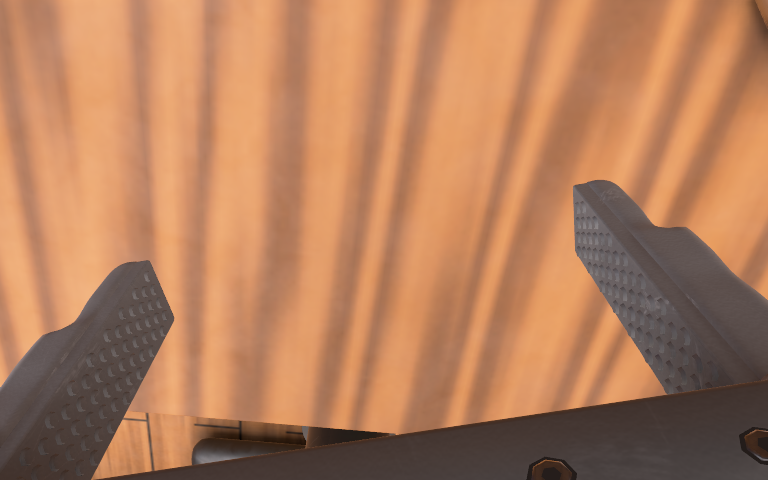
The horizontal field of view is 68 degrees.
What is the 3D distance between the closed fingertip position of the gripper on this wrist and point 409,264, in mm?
237

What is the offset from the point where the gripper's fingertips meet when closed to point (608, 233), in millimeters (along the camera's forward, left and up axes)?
(-31, -53, 5)

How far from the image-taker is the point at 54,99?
335 millimetres

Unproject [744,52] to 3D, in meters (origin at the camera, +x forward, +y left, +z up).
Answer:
(0.322, -0.203, 0.106)

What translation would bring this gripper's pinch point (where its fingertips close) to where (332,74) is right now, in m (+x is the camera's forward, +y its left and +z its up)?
(0.176, 0.024, 0.099)

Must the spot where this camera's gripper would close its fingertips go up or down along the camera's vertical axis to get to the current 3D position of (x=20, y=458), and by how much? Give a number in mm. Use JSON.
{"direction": "down", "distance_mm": 32}

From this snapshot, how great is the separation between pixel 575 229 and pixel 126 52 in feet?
0.921

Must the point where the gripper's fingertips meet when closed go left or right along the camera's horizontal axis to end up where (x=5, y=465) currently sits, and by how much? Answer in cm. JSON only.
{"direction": "left", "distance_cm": 5.5}

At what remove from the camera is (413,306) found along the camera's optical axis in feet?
1.327

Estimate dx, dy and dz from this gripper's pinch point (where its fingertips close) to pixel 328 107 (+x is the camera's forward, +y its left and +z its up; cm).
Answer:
(18.5, 2.7, 8.2)

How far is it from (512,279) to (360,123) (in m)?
0.150

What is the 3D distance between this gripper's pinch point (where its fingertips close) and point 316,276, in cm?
24.4

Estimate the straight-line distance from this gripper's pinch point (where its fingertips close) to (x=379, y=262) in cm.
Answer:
23.5

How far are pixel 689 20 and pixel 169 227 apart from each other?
33.3 centimetres

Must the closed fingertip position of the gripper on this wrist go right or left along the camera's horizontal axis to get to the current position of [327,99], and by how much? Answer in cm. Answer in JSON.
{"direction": "left", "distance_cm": 2.7}

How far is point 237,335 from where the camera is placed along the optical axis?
416mm

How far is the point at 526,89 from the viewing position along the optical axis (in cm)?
33.2

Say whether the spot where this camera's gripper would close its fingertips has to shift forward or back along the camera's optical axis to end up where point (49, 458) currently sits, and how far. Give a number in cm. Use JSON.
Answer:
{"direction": "back", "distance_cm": 5.0}

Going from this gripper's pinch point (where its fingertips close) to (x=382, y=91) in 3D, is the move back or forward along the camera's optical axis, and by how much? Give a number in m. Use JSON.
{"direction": "forward", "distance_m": 0.180}

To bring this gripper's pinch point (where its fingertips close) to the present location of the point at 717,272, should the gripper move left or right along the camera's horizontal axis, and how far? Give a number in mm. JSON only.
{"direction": "right", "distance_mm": 64}
